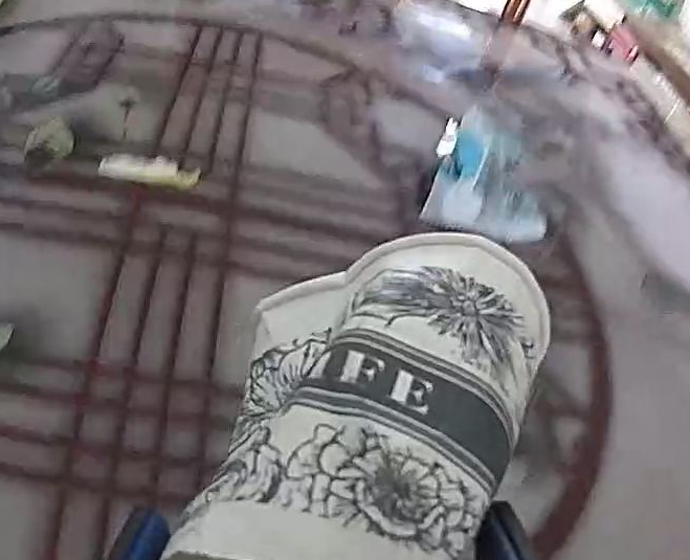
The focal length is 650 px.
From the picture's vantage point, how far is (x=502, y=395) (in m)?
0.121

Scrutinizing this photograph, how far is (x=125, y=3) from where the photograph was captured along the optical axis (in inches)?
16.96

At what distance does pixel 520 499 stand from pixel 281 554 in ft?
0.555

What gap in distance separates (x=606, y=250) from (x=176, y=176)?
10.22 inches

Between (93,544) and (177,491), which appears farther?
(177,491)

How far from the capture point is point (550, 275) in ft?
1.124

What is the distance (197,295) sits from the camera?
0.256 meters

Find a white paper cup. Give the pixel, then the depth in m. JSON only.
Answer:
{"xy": [372, 462], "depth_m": 0.101}

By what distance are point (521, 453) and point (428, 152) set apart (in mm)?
208

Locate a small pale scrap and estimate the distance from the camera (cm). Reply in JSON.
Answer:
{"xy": [152, 171], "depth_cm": 30.2}

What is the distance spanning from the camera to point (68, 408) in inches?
7.96

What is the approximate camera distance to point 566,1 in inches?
151.67

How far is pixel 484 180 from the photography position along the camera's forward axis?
0.345 metres

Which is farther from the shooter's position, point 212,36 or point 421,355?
point 212,36

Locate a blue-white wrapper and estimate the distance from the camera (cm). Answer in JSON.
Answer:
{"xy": [482, 179], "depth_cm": 34.4}

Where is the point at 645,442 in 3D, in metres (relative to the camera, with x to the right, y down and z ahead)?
(0.144, 0.074, 0.277)

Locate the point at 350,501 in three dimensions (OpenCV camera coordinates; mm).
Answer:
(1, 34, 96)

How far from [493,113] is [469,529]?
0.417 meters

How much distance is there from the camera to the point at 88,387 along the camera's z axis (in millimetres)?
210

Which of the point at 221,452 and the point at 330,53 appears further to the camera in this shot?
the point at 330,53
